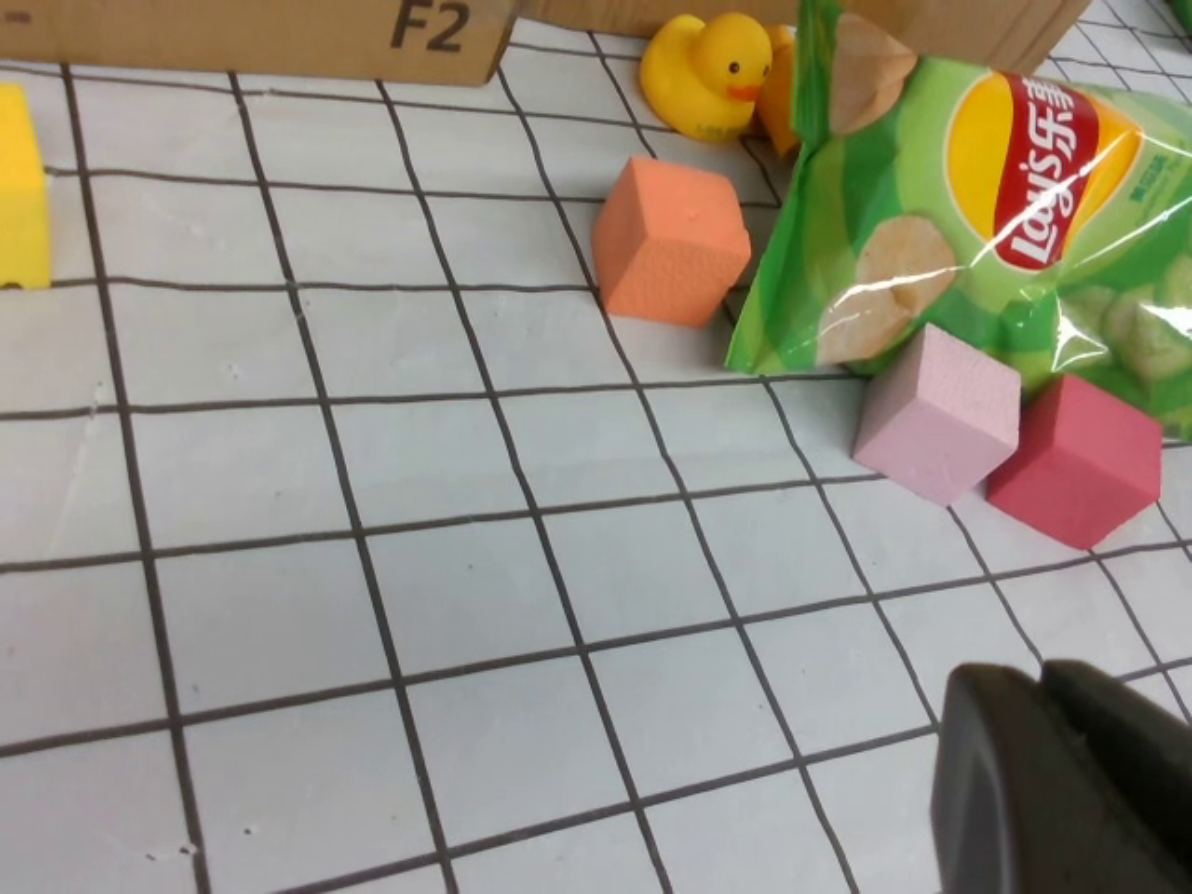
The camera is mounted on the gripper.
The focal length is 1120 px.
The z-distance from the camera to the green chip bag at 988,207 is 345 mm.
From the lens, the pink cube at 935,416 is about 345 mm away.
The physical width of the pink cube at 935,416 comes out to 51 mm.
